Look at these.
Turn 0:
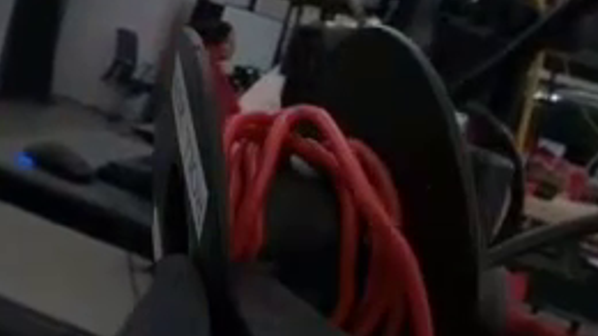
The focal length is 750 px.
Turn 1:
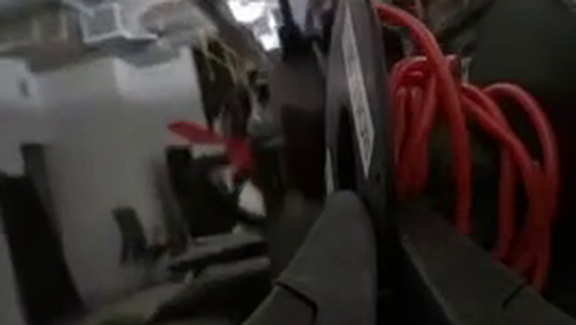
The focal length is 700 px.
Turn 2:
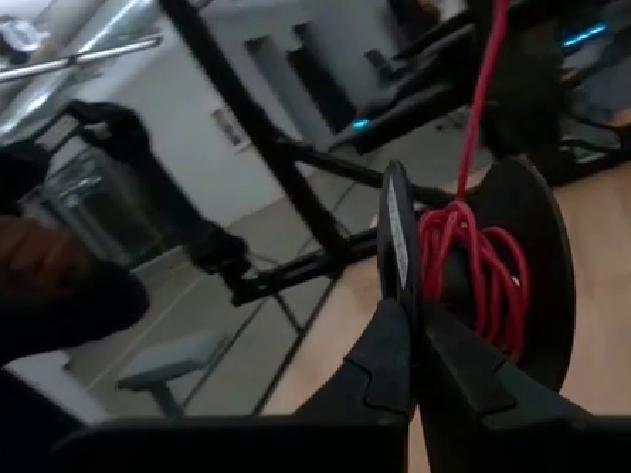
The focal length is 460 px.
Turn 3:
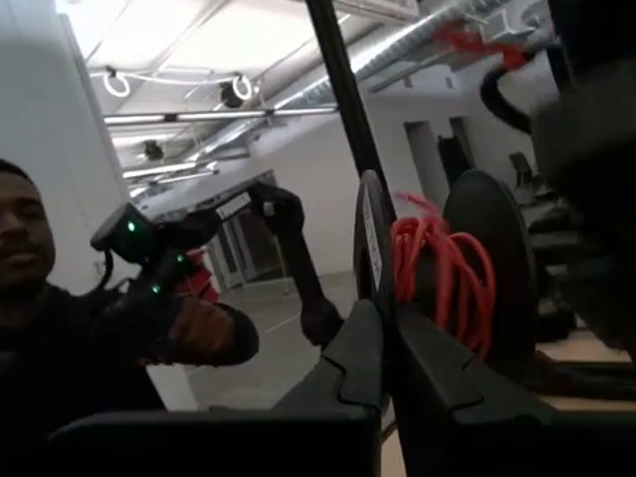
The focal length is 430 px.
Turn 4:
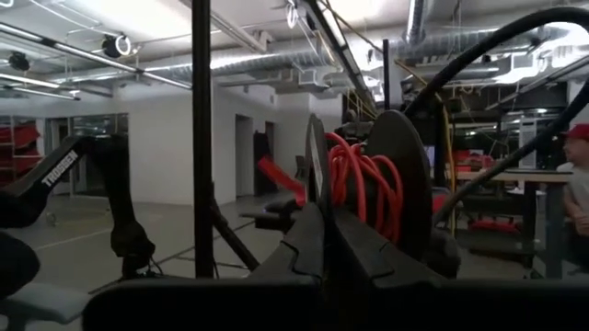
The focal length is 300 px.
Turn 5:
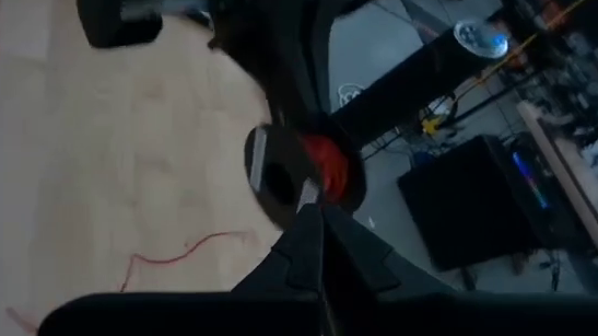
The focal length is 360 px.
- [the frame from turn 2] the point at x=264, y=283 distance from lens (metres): 0.916
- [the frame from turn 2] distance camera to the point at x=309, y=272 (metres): 0.832
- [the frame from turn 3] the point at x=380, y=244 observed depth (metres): 0.106
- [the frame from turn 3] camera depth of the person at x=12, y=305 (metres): 0.673
